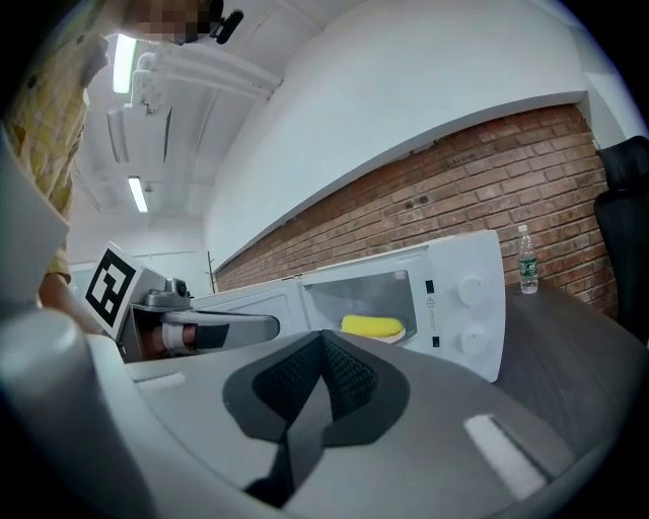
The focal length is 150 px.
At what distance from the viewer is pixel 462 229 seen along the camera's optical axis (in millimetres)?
500

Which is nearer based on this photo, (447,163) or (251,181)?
(447,163)

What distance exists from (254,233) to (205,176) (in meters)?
2.280

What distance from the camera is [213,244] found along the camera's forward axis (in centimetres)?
273.4

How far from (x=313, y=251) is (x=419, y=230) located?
67.9 centimetres

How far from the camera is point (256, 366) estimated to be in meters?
0.060

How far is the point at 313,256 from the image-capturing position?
3.529ft

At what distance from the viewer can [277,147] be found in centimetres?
103.4

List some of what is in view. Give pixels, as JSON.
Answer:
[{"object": "control panel", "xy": [471, 312]}]

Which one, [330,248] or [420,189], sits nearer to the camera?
[420,189]

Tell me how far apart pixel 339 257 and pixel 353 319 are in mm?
572

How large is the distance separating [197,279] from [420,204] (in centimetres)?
462.2

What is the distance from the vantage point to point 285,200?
1015 mm

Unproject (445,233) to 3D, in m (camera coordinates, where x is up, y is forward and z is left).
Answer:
(0.101, 0.549, -0.511)

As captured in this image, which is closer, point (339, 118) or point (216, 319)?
point (216, 319)

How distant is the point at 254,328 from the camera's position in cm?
11.7

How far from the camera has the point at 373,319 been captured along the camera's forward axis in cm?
35.8

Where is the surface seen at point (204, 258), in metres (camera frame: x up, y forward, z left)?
(-0.038, 3.424, 3.181)
